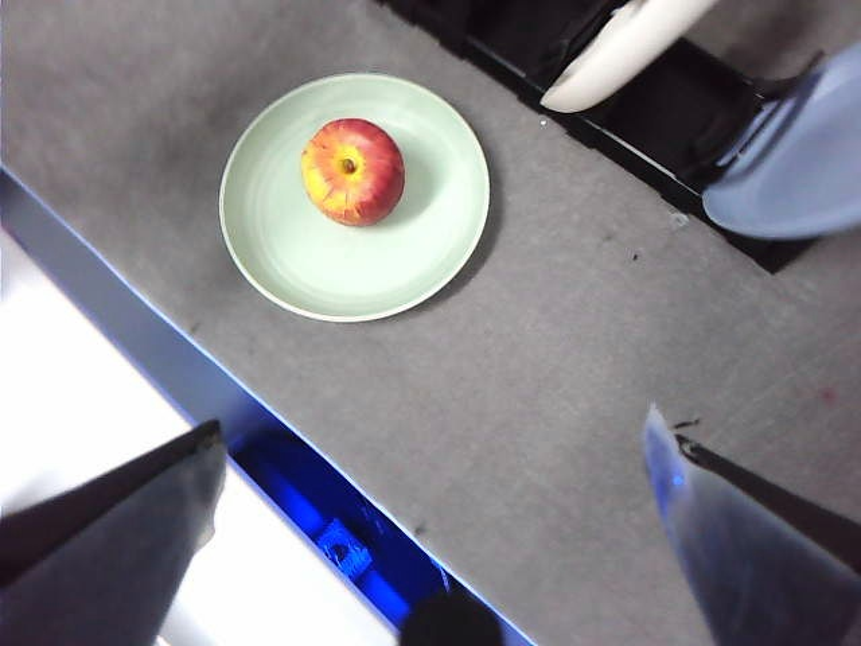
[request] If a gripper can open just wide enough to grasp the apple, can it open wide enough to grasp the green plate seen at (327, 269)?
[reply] no
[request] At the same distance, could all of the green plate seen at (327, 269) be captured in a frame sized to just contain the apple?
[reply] no
